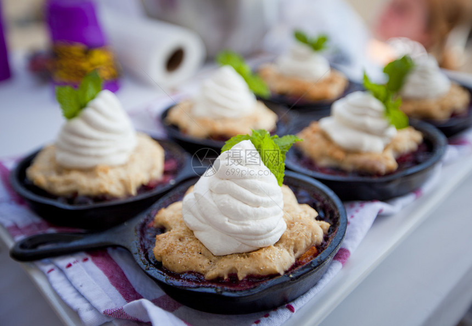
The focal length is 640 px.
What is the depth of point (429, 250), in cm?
47.1
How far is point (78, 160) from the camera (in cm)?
49.0
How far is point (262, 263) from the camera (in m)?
0.39
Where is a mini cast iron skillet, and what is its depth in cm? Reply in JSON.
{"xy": [205, 289], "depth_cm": 37.5}
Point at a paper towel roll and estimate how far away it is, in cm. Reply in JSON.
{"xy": [155, 49], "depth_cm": 71.5}
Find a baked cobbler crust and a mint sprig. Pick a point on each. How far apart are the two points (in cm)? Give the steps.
Baked cobbler crust: at (240, 264), depth ≈ 38.8 cm
Mint sprig: at (268, 149), depth ≈ 40.4 cm
Offset across the image ≈ 7.3 cm
Depth offset = 40.4 − 38.8 = 1.6 cm
Distance = √(offset across the image² + depth offset²) = √(7.3² + 1.6²) = 7.5 cm
